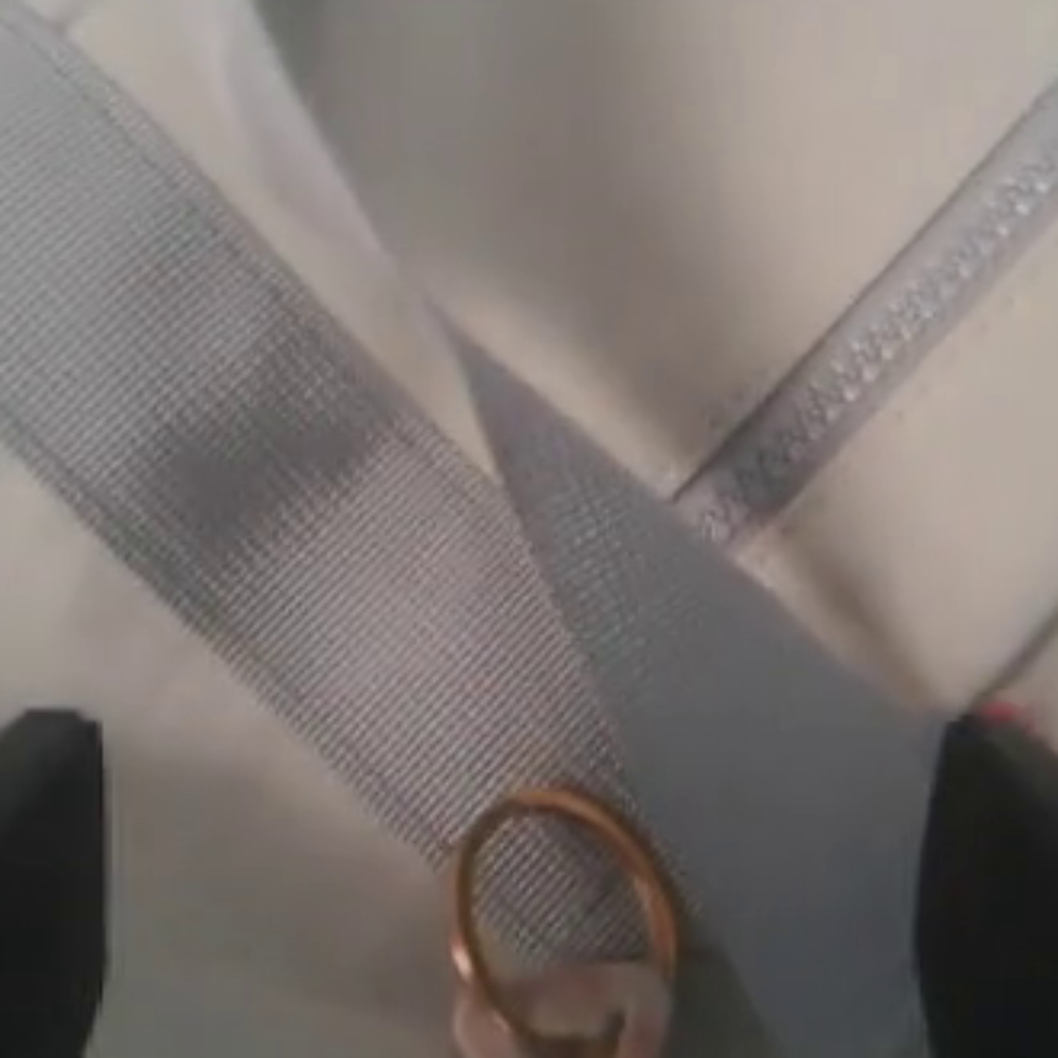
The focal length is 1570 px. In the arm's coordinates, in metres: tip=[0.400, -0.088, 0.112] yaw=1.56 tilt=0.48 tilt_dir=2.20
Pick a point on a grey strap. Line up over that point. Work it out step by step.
Grey strap: pixel (193, 450)
Where the gripper would land: (306, 632)
Gap right in the picture ≈ -0.011 m
Gap up in the picture ≈ 0.021 m
Picture right, in the arm's axes = (cos(yaw), sin(yaw)) = (cos(1.56), sin(1.56)) = (0.011, 1.000)
Picture up, in the arm's axes = (-sin(yaw), cos(yaw)) = (-1.000, 0.011)
Move = gap right × picture right + gap up × picture up = -0.011 × (0.011, 1.000) + 0.021 × (-1.000, 0.011) = (-0.021, -0.011) m
Target = tip + move = (0.400, -0.088) + (-0.021, -0.011) = (0.379, -0.099) m
Distance to move = √((-0.021)² + (-0.011)²) = 0.024 m
Lined up before moving (within 0.02 m)? 0.024 ≥ 0.02, so no
